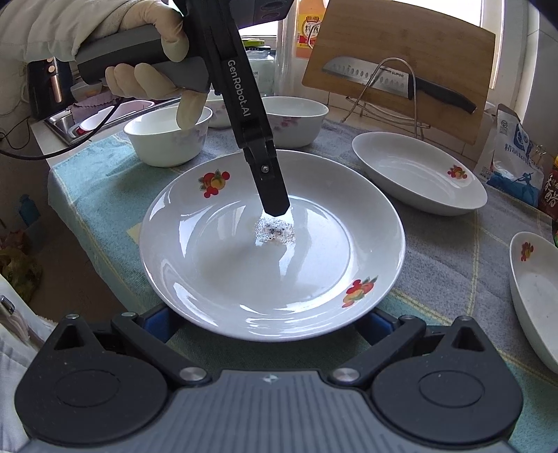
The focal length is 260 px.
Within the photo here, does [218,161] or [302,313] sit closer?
[302,313]

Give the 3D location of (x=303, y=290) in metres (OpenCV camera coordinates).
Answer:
(0.019, 0.029, 0.144)

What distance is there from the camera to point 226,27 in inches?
4.32

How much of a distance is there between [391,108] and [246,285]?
1.365ft

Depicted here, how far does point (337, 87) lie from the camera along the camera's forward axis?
0.424m

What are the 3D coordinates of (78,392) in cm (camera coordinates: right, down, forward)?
(-4.3, 3.4, 3.8)

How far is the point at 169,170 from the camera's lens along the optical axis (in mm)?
279

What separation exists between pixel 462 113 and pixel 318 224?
36.7cm

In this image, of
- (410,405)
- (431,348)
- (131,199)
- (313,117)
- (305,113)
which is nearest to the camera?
(410,405)

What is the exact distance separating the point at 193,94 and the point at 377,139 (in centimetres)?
25.4

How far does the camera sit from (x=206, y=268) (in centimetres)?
15.3

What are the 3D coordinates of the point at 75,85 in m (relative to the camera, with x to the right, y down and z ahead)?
(-0.851, -0.673, 0.740)

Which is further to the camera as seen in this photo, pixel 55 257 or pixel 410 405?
pixel 55 257

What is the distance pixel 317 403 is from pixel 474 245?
25.4cm

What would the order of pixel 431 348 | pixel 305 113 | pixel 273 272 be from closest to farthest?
pixel 431 348, pixel 273 272, pixel 305 113

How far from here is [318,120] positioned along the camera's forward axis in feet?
0.960

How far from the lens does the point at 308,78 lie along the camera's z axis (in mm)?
449

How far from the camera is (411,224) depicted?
0.722ft

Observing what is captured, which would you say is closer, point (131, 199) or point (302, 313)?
point (302, 313)

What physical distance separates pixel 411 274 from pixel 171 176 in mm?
256

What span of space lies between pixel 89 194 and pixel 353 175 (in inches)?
10.87

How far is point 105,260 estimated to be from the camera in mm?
182

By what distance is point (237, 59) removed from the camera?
0.115 meters
